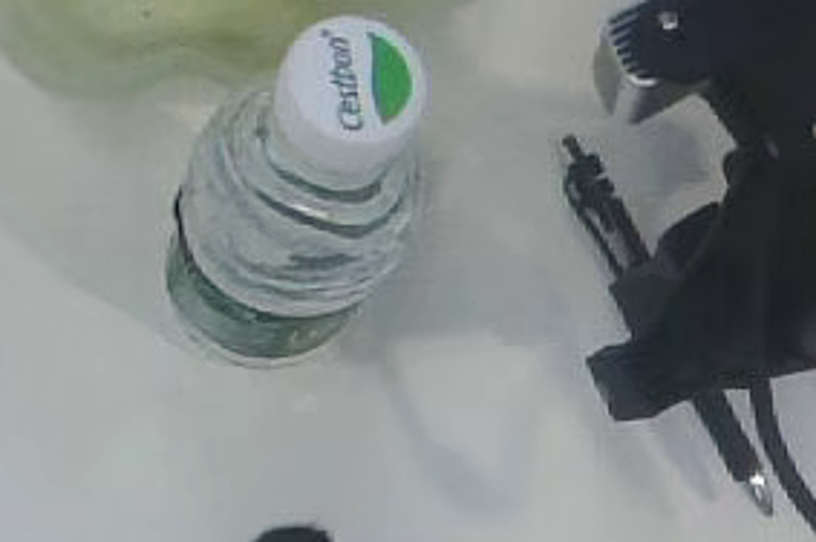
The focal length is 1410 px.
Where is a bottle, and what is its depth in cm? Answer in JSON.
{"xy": [301, 191], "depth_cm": 33.2}
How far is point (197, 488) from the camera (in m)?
0.445
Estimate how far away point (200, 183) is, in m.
0.362
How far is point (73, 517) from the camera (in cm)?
43.0
